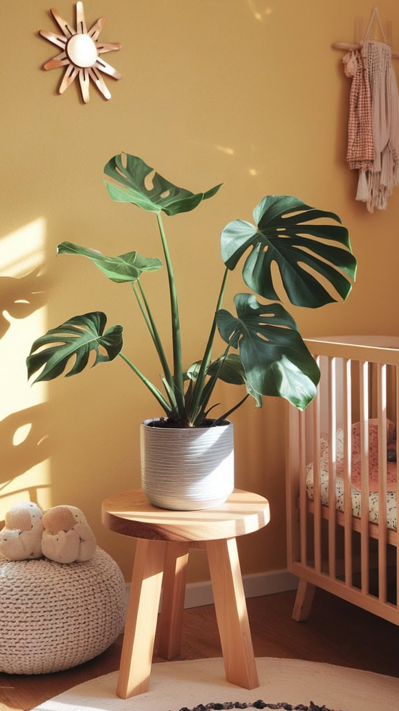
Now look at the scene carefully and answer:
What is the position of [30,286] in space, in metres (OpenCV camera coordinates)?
(-0.48, -0.19, 2.31)

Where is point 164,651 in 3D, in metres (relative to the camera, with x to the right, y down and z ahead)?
(-0.09, 0.80, 2.19)

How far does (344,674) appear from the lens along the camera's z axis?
2.03 meters

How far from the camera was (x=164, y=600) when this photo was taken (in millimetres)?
2214

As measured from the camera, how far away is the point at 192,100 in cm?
248

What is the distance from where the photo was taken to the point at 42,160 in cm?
230

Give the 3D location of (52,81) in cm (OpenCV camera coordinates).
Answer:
(-41, -76, 230)

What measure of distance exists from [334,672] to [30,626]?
2.51ft

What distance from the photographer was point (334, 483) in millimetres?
2254

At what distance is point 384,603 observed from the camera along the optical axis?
6.79 ft

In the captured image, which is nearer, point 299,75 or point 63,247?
point 63,247

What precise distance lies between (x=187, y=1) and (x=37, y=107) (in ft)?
1.90

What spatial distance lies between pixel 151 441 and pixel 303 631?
0.83 meters

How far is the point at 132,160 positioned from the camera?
209 cm

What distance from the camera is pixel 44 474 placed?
7.74 ft

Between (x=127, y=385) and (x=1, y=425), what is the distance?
39 cm

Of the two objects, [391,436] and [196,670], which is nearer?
[196,670]

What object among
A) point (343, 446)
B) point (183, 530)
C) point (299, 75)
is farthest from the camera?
point (299, 75)

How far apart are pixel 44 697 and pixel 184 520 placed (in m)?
0.57

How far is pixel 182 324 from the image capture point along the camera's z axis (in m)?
2.53

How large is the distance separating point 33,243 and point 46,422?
20.0 inches

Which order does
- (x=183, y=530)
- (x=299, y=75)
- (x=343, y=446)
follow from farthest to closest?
(x=299, y=75), (x=343, y=446), (x=183, y=530)

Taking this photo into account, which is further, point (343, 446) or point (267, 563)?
point (267, 563)
